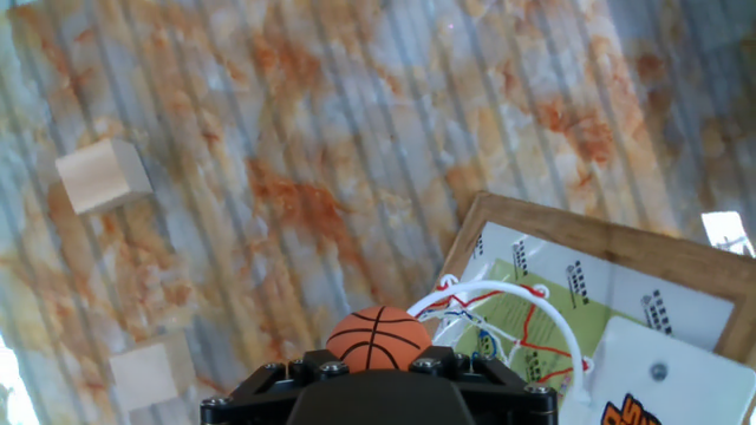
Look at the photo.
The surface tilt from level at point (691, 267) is 72°.
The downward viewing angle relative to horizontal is 89°.
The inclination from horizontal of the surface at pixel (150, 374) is 1°.
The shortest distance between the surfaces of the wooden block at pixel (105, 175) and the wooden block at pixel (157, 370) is 14.2 centimetres.
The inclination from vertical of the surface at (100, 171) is 89°.
